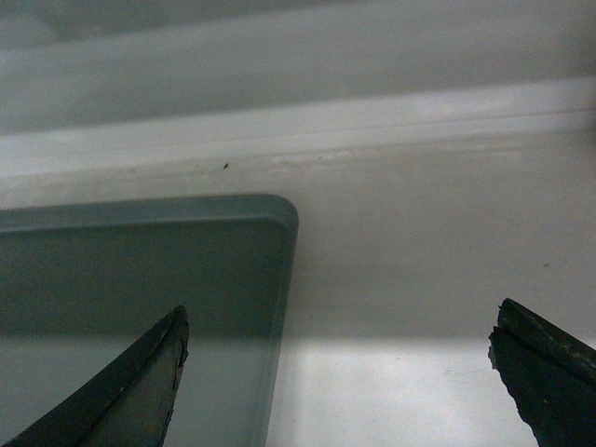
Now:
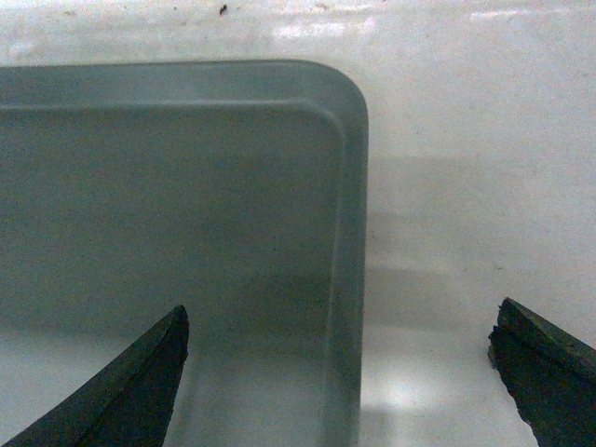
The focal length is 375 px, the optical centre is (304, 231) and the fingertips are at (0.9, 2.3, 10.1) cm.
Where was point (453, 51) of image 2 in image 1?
[356, 184]
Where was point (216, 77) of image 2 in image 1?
[216, 204]
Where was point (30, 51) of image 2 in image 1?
[107, 193]
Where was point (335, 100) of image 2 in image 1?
[283, 212]
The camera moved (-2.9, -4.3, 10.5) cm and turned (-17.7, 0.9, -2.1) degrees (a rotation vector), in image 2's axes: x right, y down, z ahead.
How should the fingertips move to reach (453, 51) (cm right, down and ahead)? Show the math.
In image 1: (356, 184)
Lens distortion: small
With the camera's turn undone = (356, 184) rotated by (17.7, -0.9, 2.1) degrees = (359, 60)
Disparity in x = 359 - 453 = -94 px
Pixels from centre = 359 - 304 = 55 px
Depth = (focal length · move right - pixels from centre · move ahead) / disparity = (375 · (-2.9) - 55 · 10.5) / (-94) = (-1087.5 - 577.5) / (-94) = -1665 / (-94) = 17.7 cm
Right of the camera = (x - centre x) · depth / focal length = (453 - 304) · 17.7 / 375 = 7.0 cm
Down from the camera = (y - centre y) · depth / focal length = (51 - 231) · 17.7 / 375 = -8.5 cm
From the fingertips = (right, down, depth) - fingertips = (7.0, -8.5, 17.7) - (0.9, 2.3, 10.1) = (6.1, -10.8, 7.6) cm
Would the fingertips close on that exact spot? no
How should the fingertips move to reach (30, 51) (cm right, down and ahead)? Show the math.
In image 1: (107, 193)
Lens distortion: small
With the camera's turn undone = (107, 193) rotated by (17.7, -0.9, 2.1) degrees = (85, 59)
Disparity in x = 85 - 30 = 55 px
Pixels from centre = 85 - 304 = -219 px
Depth = (focal length · move right - pixels from centre · move ahead) / disparity = (375 · (-2.9) - (-219) · 10.5) / 55 = (-1087.5 - (-2299.5)) / 55 = 1212 / 55 = 22.0 cm
Right of the camera ≈ -16.2 cm
Down from the camera ≈ -10.7 cm
From the fingertips = (right, down, depth) - fingertips = (-16.2, -10.7, 22.0) - (0.9, 2.3, 10.1) = (-17.1, -13.0, 11.9) cm
Would the fingertips close on that exact spot? no
